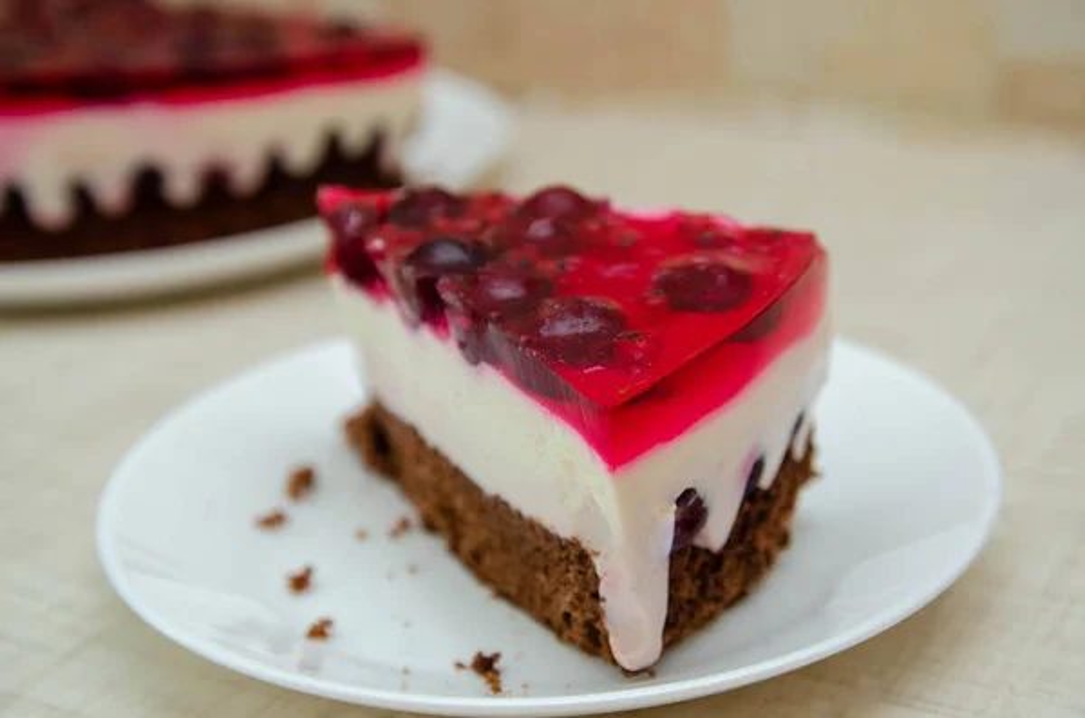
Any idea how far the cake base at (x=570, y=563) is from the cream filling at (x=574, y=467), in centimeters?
2.2 cm.
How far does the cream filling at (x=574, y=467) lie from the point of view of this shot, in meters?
0.330 m.
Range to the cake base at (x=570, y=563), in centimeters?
34.1 cm.
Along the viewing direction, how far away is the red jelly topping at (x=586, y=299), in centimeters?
33.2 cm.
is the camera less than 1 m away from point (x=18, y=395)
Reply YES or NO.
YES.
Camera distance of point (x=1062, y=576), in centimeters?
34.9 cm.
